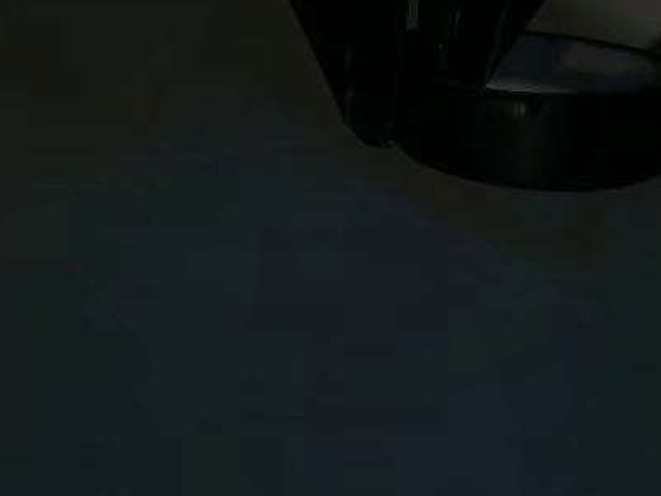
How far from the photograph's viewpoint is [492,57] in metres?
0.080

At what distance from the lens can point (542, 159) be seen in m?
0.086

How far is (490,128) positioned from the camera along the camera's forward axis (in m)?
0.085

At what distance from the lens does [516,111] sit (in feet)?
0.275
